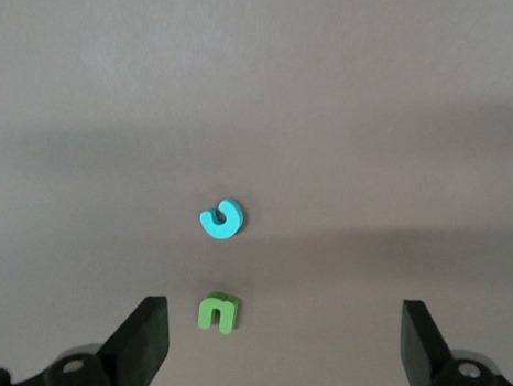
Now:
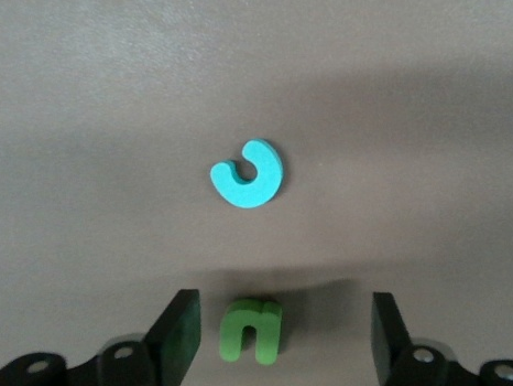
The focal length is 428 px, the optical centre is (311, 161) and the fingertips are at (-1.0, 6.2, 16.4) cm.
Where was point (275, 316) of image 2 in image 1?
[232, 305]
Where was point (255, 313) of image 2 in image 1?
[221, 301]
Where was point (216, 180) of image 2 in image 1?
[202, 220]
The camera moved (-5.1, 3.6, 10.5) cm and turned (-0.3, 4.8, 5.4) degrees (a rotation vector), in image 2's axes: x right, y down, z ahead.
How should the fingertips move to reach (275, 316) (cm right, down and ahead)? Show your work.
In image 1: (232, 305)
Lens distortion: small
Corrected for the turn = (232, 305) rotated by (0.3, -4.8, -5.4) degrees = (209, 314)
Parallax in x = 209 - 275 = -66 px
Pixels from centre = 209 - 311 = -102 px
Depth = (focal length * move right - pixels from centre * move ahead) / parallax = (428 * (-5.1) - (-102) * 10.5) / (-66) = (-2182.8 - (-1071)) / (-66) = -1111.8 / (-66) = 16.8 cm
Right of the camera = (x - centre x) * depth / focal length = (275 - 311) * 16.8 / 428 = -1.4 cm
Down from the camera = (y - centre y) * depth / focal length = (316 - 161) * 16.8 / 428 = 6.1 cm
Offset = (right, down, depth) - fingertips = (-1.4, 6.1, 16.8) - (-1.0, 6.2, 16.4) = (-0.4, -0.1, 0.4) cm
Is that point where the fingertips would close? yes
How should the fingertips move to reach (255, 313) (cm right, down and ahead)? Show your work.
In image 1: (221, 301)
Lens distortion: small
Corrected for the turn = (221, 301) rotated by (0.3, -4.8, -5.4) degrees = (197, 311)
Parallax in x = 197 - 255 = -58 px
Pixels from centre = 197 - 311 = -114 px
Depth = (focal length * move right - pixels from centre * move ahead) / parallax = (428 * (-5.1) - (-114) * 10.5) / (-58) = (-2182.8 - (-1197)) / (-58) = -985.8 / (-58) = 17.0 cm
Right of the camera = (x - centre x) * depth / focal length = (255 - 311) * 17.0 / 428 = -2.2 cm
Down from the camera = (y - centre y) * depth / focal length = (313 - 161) * 17.0 / 428 = 6.0 cm
Offset = (right, down, depth) - fingertips = (-2.2, 6.0, 17.0) - (-1.0, 6.2, 16.4) = (-1.2, -0.2, 0.6) cm
Is that point where the fingertips would close? yes
